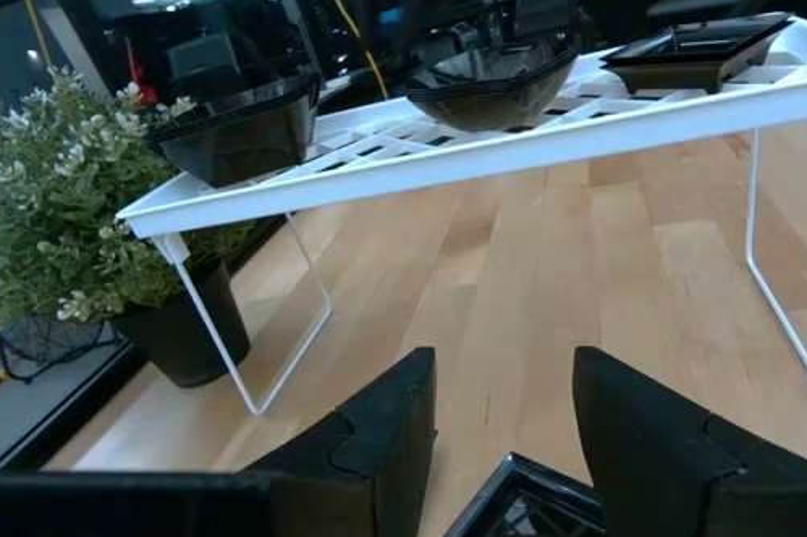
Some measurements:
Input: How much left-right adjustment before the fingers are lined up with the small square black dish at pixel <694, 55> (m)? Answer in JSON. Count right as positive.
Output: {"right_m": 0.096}
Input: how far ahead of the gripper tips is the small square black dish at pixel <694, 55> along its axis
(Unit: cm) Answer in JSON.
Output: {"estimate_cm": 15.7}
